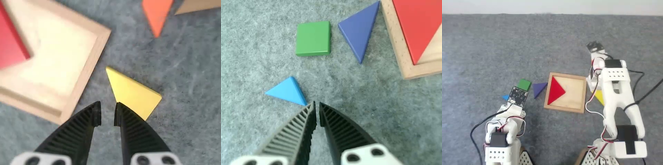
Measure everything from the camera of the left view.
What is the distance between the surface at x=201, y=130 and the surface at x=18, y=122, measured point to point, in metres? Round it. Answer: around 0.23 m
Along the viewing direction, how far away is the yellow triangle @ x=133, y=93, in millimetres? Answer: around 173 mm
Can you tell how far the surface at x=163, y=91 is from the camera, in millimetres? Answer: around 181 mm
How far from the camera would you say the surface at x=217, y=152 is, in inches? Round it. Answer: around 8 in
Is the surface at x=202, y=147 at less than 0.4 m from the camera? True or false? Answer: true
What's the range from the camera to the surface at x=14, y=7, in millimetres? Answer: around 149 mm
